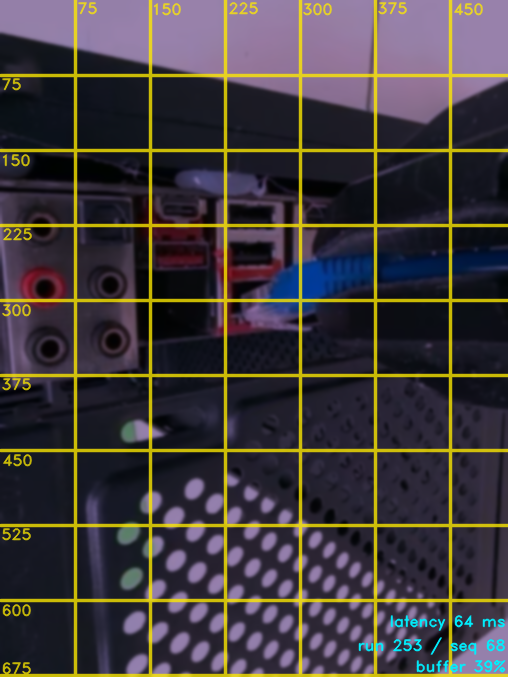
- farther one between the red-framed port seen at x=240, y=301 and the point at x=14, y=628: red-framed port seen at x=240, y=301
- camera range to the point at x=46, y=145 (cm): 10.2
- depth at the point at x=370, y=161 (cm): 14.8
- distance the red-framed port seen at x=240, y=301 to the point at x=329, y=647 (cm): 10.5
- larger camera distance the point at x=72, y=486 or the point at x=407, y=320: point at x=72, y=486
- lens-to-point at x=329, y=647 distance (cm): 15.6
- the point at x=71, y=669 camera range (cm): 11.4
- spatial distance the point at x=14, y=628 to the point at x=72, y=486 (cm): 2.8
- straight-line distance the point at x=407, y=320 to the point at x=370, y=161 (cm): 9.5
